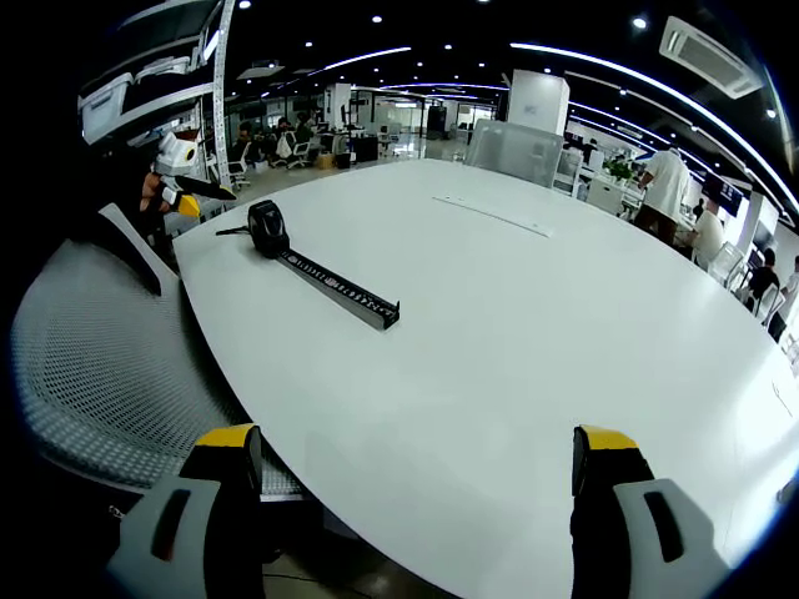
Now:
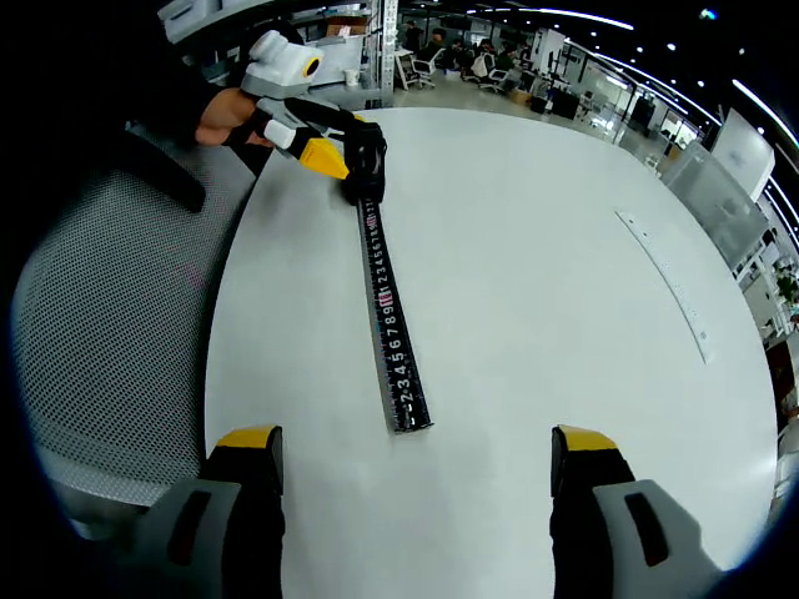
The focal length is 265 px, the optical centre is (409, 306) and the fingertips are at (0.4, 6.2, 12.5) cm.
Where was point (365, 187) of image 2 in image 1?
[276, 243]
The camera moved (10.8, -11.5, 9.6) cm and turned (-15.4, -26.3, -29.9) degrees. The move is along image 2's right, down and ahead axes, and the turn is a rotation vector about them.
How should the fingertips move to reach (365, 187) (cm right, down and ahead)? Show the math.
Match in image 1: (276, 243)
Lens distortion: too large to triangulate
Depth ≈ 26.4 cm
Right of the camera ≈ -4.8 cm
Down from the camera ≈ -12.9 cm
Offset = (right, down, depth) - fingertips = (-4.8, -12.9, 26.4) - (0.4, 6.2, 12.5) = (-5.2, -19.1, 13.9) cm
Between the fingers? no
